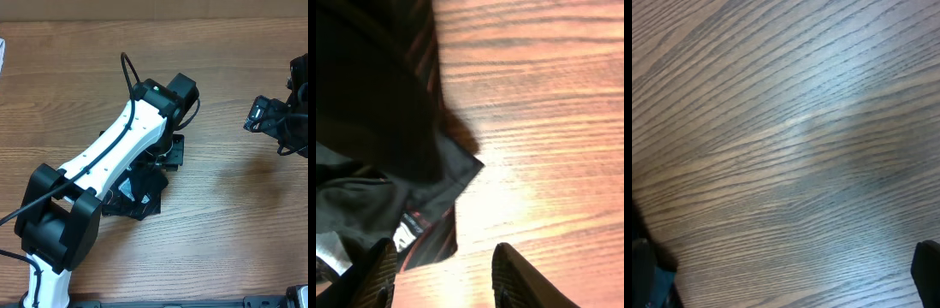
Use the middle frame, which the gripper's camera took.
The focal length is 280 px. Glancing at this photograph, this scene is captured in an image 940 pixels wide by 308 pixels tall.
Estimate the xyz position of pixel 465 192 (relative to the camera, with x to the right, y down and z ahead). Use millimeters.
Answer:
(-3, 26, 187)

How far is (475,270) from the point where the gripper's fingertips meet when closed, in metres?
0.15

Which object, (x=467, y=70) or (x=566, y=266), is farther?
(x=566, y=266)

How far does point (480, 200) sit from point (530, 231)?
5.0 centimetres

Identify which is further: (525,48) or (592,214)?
(592,214)

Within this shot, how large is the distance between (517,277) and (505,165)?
0.372 ft

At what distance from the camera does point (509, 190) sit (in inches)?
7.47

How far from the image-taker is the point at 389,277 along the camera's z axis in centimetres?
8.8

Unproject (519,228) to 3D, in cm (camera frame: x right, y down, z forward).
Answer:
(3.6, 5.5, 20.9)

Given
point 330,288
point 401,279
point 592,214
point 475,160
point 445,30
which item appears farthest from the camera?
point 401,279

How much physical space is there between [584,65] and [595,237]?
0.444ft

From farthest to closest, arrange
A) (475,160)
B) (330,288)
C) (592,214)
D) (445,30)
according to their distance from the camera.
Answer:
1. (592,214)
2. (475,160)
3. (445,30)
4. (330,288)

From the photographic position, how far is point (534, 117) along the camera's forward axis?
164mm

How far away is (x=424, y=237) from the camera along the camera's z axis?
0.19 m

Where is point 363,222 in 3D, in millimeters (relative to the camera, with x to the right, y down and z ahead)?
(-59, 38, 150)

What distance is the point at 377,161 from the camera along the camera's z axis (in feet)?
0.43

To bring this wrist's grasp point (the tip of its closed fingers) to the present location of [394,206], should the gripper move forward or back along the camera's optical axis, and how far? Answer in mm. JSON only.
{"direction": "forward", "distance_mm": 58}

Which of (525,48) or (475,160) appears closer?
(525,48)

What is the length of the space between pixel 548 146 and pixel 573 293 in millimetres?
160

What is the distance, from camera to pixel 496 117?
162mm

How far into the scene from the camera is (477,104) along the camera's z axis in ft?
0.51

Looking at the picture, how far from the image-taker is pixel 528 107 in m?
0.16

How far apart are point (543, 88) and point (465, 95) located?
0.140 ft

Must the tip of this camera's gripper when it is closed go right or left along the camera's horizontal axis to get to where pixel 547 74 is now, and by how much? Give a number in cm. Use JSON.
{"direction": "right", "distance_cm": 5.0}

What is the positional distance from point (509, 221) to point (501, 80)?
104 mm

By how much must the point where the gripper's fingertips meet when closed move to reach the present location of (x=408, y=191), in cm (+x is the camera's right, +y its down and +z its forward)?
(-2.5, -1.3, 5.8)

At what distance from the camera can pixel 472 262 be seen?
0.22 meters
